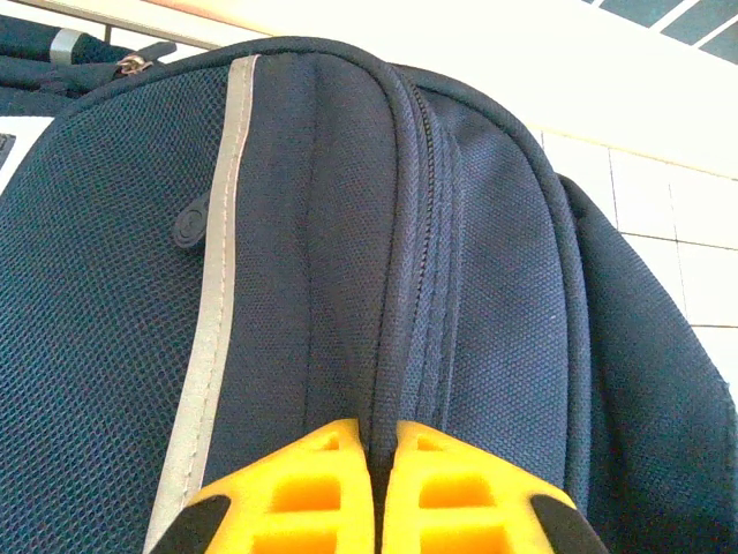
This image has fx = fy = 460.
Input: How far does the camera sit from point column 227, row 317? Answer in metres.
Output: Estimated at 0.112 m.
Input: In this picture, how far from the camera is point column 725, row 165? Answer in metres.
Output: Approximately 0.597 m.
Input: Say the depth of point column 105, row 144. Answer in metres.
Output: 0.131 m.
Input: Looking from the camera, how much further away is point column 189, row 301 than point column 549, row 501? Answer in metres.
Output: I'd say 0.055 m.
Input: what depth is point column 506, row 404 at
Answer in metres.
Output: 0.100 m, roughly.
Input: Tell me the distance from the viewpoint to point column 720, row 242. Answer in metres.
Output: Roughly 0.572 m.
